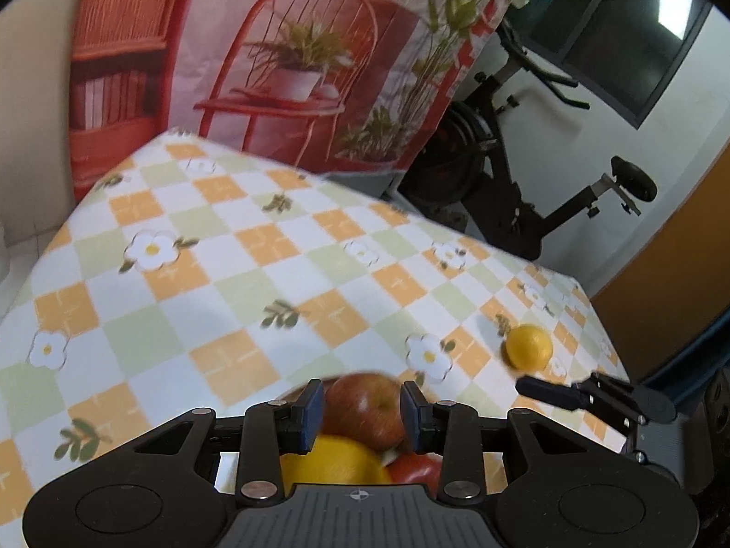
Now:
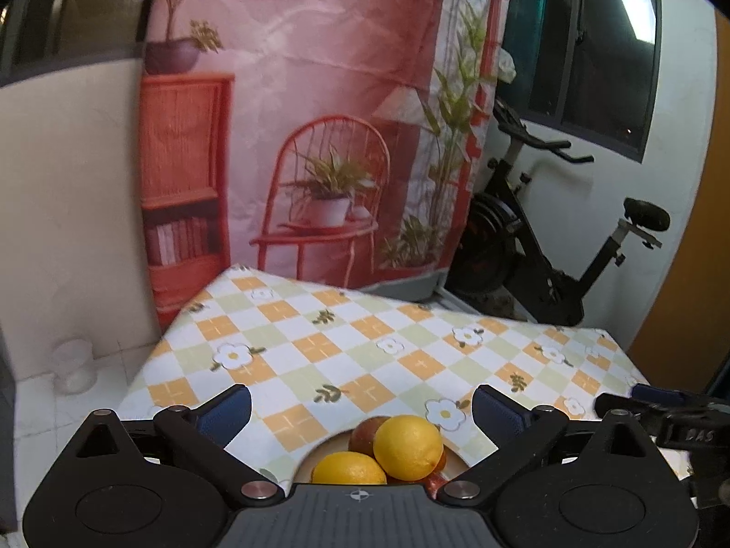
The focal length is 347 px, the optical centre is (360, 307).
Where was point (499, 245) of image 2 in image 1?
[466, 160]
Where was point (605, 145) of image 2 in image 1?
[604, 99]
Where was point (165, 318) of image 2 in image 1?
[80, 194]
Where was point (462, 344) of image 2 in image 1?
[444, 265]
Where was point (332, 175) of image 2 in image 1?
[308, 43]
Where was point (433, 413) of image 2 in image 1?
[416, 354]
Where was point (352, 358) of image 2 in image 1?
[314, 264]
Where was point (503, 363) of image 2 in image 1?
[488, 297]
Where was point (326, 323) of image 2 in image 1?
[280, 212]
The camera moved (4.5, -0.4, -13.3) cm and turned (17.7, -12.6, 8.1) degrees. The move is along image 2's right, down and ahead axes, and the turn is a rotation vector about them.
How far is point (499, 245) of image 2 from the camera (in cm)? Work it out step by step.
Match in image 1: (466, 160)
Lens distortion: too large to triangulate
Depth ≈ 141.1 cm
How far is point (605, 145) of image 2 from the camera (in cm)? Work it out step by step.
Match in image 1: (604, 99)
Lens distortion: too large to triangulate
Depth ≈ 117.9 cm
